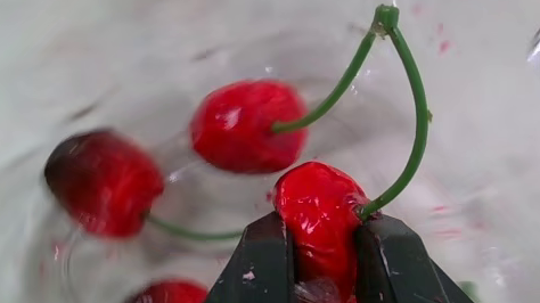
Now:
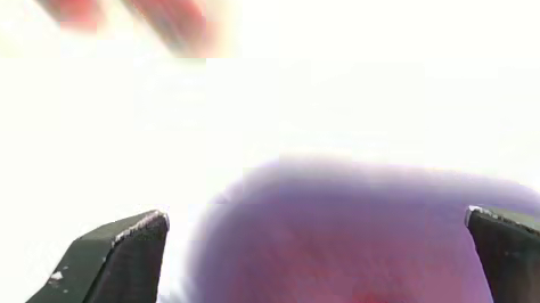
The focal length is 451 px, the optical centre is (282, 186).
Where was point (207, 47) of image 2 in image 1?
out of view
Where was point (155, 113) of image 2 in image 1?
out of view
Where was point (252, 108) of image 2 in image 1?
out of view
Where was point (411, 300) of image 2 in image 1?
out of view
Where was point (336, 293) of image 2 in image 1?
out of view
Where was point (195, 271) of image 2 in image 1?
out of view
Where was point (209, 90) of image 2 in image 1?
out of view
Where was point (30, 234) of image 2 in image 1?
out of view
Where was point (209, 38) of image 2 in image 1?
out of view
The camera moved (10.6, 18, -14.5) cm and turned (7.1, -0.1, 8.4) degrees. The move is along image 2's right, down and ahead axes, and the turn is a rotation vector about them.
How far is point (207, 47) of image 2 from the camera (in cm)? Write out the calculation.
Match in image 1: out of view, so can't triangulate
Depth ≈ 25.3 cm
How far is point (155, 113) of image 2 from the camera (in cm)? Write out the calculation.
Match in image 1: out of view, so can't triangulate
Depth ≈ 24.5 cm
